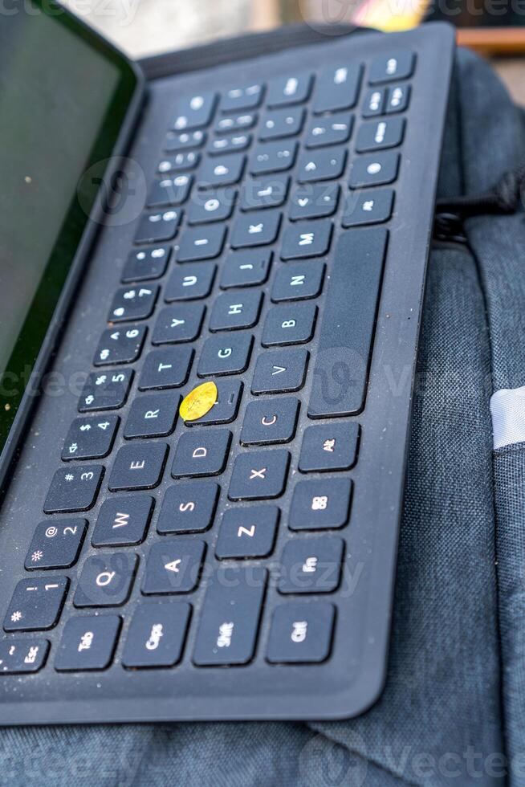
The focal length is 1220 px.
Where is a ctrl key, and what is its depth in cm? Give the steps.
Position in the image: (301, 633)
Endpoints: (267, 658), (334, 609)
Apparent size = sqrt((334 - 267)**2 + (658 - 609)**2) = 83 px
Actual size ~ 1.8 cm
Distance = focal length * actual size / apparent size = 1220 * 1.8 / 83 = 26.5 cm
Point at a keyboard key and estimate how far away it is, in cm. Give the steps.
Position in the image: (348, 324)
Endpoints: (332, 416), (366, 230)
Apparent size = sqrt((366 - 332)**2 + (416 - 230)**2) = 189 px
Actual size ~ 4.9 cm
Distance = focal length * actual size / apparent size = 1220 * 4.9 / 189 = 31.6 cm
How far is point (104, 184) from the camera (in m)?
0.388
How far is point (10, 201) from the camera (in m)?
0.349
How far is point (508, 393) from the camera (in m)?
0.322
